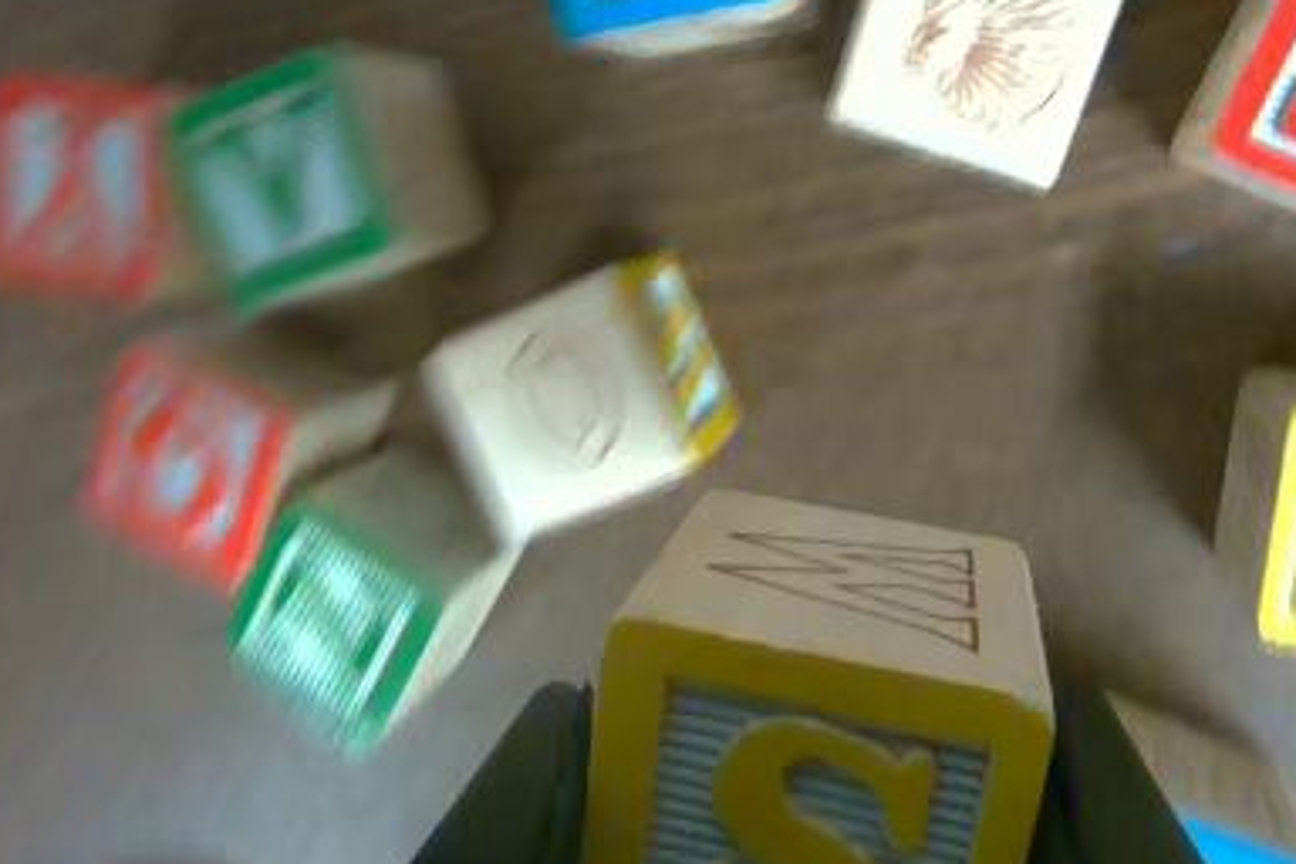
Grasp planning: width of the green-faced cube seen at (329, 180)?
A: 0.9 inches
B: 1.6 inches
Answer:
B
